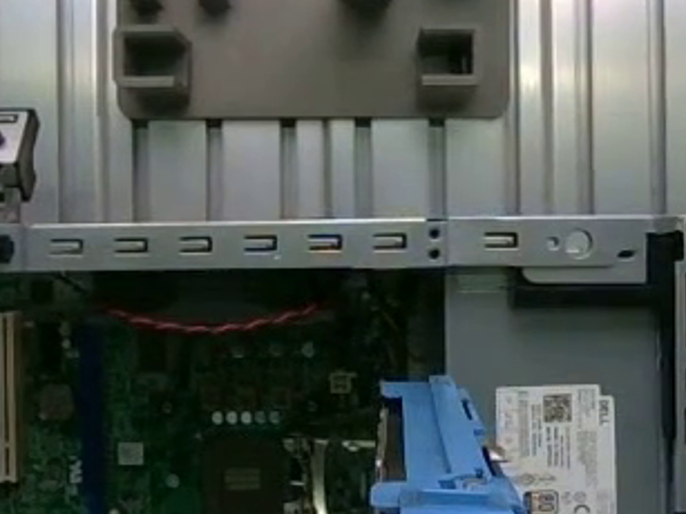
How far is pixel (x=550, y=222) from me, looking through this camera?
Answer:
0.299 m
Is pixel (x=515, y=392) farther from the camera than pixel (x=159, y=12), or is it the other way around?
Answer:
Pixel (x=159, y=12)
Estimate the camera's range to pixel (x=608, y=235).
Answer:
0.298 m
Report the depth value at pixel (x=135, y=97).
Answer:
0.468 m
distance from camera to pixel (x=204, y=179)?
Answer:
0.476 m
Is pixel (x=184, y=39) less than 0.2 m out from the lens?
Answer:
No
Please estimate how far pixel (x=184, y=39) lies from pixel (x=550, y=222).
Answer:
0.237 m
